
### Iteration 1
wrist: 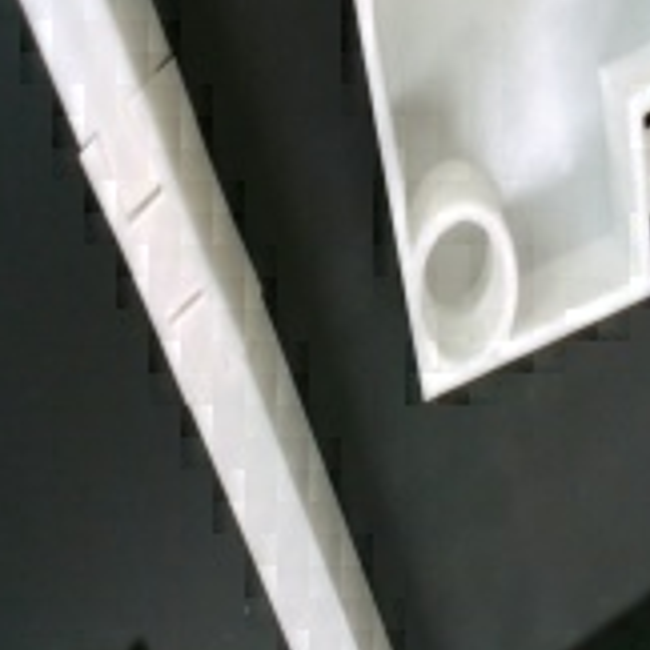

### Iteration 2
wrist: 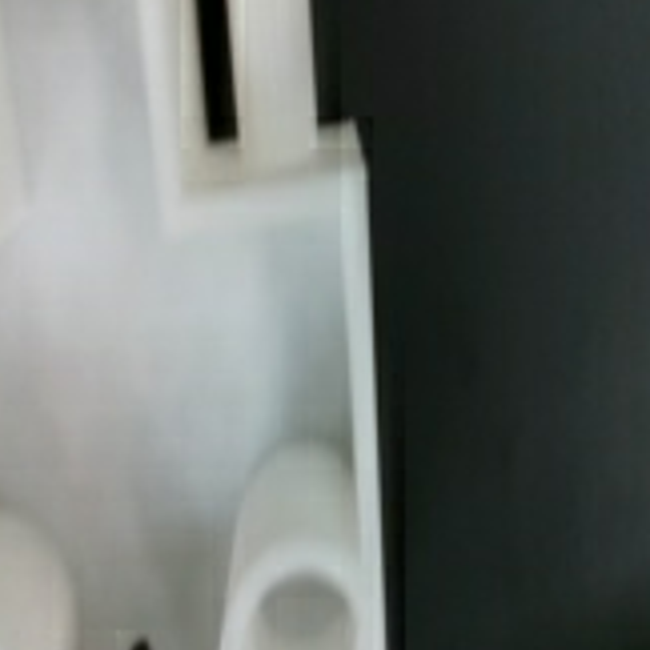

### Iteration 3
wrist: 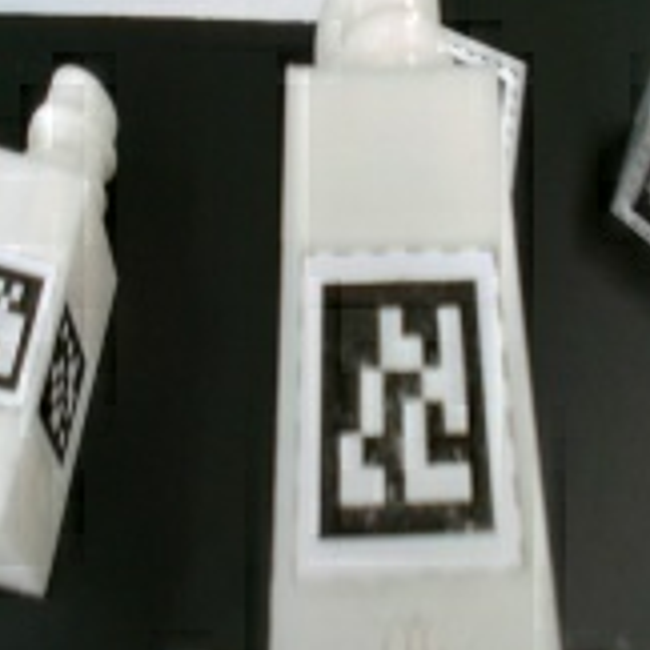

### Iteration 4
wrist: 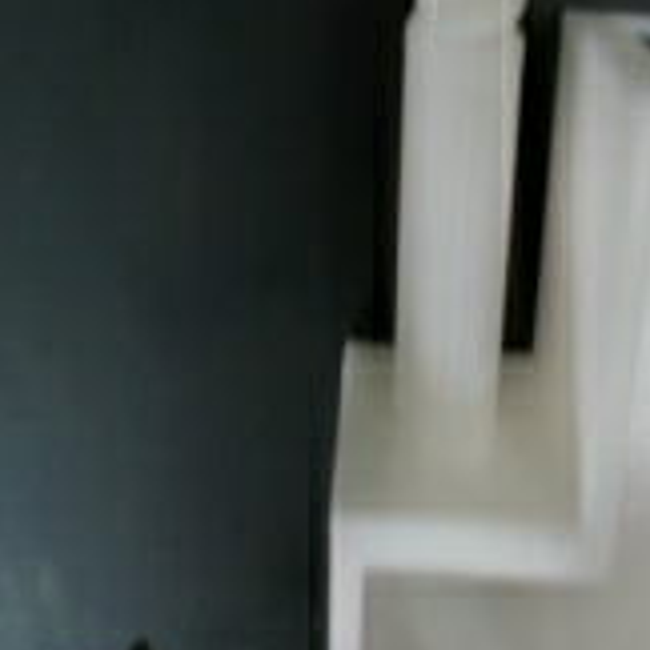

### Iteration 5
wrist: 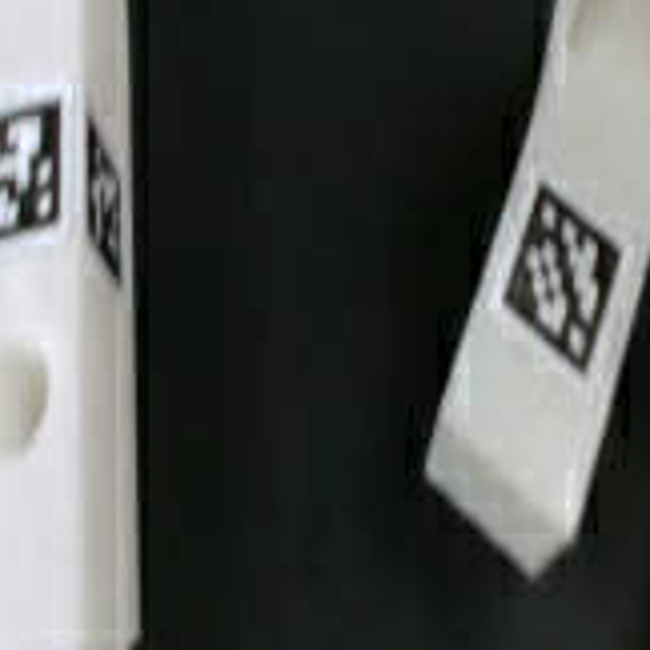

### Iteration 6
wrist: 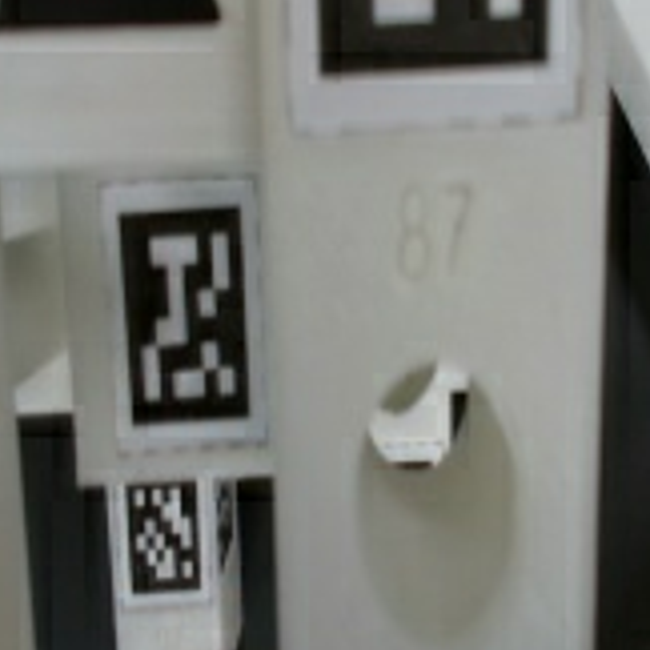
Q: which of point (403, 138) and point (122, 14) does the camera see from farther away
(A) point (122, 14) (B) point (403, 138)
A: (A) point (122, 14)
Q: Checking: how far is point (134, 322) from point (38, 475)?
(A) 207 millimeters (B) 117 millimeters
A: (B) 117 millimeters
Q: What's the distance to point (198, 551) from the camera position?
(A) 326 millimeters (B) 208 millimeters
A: (B) 208 millimeters
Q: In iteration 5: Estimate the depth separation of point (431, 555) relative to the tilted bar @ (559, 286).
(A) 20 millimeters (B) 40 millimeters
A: (A) 20 millimeters
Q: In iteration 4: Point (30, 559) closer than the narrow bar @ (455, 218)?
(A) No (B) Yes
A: (A) No
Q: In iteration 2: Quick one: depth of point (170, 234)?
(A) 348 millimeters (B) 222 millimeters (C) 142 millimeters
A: (C) 142 millimeters
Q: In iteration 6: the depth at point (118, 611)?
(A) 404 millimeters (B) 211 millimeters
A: (B) 211 millimeters
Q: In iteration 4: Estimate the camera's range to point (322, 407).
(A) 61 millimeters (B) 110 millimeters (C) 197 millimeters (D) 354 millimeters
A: (B) 110 millimeters
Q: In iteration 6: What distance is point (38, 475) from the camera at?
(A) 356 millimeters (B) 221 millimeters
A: (B) 221 millimeters
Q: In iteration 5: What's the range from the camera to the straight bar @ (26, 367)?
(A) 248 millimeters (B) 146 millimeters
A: (B) 146 millimeters
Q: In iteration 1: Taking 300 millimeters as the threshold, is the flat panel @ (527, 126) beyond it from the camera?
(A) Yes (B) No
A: (B) No
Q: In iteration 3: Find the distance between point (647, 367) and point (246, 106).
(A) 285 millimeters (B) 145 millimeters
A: (B) 145 millimeters
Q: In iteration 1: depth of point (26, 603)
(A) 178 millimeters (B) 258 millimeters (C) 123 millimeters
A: (B) 258 millimeters
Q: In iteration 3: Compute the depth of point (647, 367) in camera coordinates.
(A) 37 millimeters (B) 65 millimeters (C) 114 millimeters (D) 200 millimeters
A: (D) 200 millimeters
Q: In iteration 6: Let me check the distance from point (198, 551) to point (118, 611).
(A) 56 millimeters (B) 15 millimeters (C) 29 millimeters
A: (C) 29 millimeters
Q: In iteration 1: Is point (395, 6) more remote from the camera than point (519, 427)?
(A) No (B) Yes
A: (A) No
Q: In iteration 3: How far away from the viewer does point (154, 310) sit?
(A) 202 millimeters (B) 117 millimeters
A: (A) 202 millimeters
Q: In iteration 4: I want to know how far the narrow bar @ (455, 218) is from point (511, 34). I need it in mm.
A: 15 millimeters.
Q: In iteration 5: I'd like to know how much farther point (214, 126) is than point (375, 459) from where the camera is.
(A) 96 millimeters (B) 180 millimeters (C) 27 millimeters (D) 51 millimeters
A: (C) 27 millimeters
